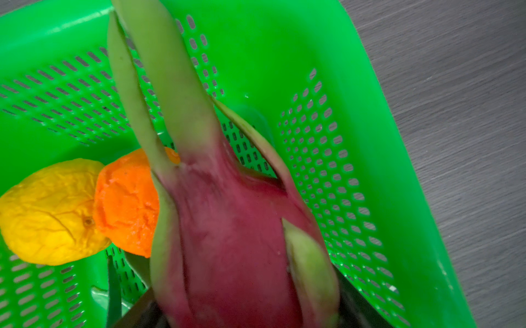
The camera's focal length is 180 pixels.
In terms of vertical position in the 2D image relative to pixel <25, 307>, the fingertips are further up.
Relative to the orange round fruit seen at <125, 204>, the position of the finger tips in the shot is lower.
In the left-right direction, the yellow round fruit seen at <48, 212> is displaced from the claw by 135 mm to the left.
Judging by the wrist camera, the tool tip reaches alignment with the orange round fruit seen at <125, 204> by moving up.
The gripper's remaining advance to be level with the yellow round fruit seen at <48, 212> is 30 mm.
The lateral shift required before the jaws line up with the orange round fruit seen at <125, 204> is 85 mm to the left.
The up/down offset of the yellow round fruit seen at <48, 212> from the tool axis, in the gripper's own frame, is 9 mm up.
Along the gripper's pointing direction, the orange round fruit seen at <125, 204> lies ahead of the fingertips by 32 mm.
